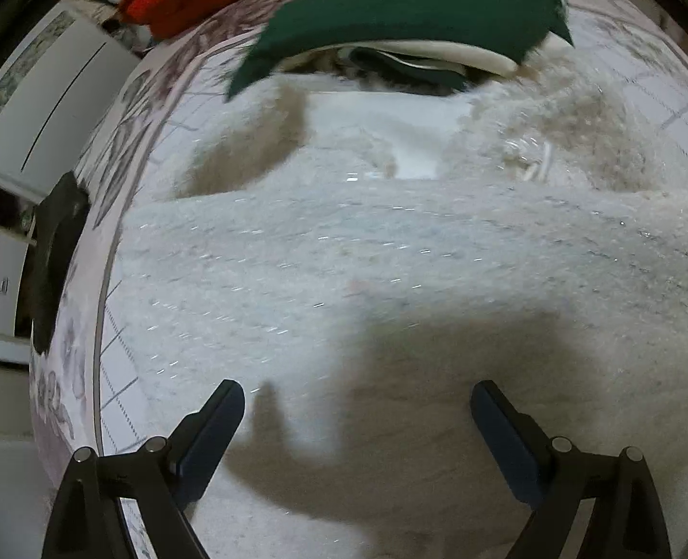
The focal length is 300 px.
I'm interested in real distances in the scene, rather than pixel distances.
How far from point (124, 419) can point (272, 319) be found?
0.235 metres

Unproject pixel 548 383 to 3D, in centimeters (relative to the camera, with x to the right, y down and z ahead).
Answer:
(8.4, 4.2, 9.2)

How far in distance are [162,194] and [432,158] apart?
0.578 feet

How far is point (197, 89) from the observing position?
0.316 metres

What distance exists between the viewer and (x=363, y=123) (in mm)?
169

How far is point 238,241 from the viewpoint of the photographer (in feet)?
0.443

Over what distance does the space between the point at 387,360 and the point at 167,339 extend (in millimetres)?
119

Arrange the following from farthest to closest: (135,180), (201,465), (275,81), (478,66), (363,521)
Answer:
(135,180)
(275,81)
(478,66)
(363,521)
(201,465)

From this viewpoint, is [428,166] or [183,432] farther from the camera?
[428,166]

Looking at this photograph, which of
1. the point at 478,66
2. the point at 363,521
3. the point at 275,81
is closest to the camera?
the point at 363,521

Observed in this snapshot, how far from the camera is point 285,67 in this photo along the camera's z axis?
17.8 centimetres

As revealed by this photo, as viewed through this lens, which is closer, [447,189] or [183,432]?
[183,432]

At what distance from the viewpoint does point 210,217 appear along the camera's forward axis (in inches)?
5.58

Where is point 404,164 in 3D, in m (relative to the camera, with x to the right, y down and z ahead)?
(0.034, -0.067, 0.157)

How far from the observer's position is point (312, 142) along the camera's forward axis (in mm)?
182

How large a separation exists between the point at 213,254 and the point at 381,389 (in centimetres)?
10.4

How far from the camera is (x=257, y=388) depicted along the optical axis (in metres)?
0.121

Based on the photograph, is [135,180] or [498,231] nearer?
[498,231]

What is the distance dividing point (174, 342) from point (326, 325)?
89 mm

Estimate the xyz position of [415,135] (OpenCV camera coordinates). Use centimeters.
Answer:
(4.2, -8.8, 15.7)

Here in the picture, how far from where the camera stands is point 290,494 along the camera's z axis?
10.6 cm

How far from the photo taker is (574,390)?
0.288 ft

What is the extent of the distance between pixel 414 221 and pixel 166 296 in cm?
13.6
